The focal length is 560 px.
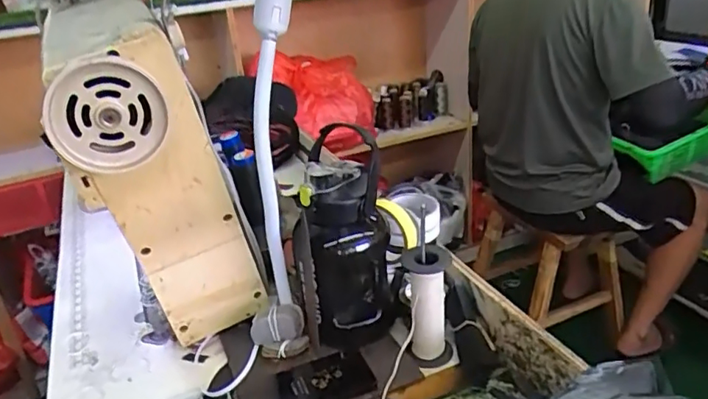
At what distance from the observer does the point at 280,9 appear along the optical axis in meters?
0.579

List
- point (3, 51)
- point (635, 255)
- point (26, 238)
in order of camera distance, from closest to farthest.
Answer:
point (3, 51), point (26, 238), point (635, 255)

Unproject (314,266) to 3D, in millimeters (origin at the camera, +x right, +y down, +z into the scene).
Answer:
(-48, 81, 684)

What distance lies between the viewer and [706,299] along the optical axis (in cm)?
187.3

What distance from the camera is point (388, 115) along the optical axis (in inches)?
81.38

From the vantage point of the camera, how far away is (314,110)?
1830 millimetres

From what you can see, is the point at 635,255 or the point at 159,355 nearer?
the point at 159,355

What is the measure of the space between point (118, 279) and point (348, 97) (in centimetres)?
110.2

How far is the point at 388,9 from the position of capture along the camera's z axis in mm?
2163

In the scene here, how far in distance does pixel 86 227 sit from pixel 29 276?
2.122 ft

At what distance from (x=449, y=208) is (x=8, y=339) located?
155.0 centimetres

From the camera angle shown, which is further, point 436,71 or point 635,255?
point 436,71

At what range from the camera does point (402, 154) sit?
2624 mm

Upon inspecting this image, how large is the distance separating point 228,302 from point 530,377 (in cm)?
39.4

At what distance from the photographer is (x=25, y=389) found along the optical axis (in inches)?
68.84

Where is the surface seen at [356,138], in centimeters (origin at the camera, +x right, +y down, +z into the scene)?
(0.8, -18.9, 173.1)

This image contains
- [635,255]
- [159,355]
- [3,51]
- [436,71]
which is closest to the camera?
[159,355]

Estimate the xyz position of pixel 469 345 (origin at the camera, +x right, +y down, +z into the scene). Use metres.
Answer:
(0.148, 0.187, 0.722)

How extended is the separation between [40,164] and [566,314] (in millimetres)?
1624

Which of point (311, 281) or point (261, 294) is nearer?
point (311, 281)

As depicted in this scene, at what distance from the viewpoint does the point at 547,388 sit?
63.0 centimetres

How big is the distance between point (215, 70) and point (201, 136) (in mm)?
1253

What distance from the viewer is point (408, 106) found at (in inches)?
85.46
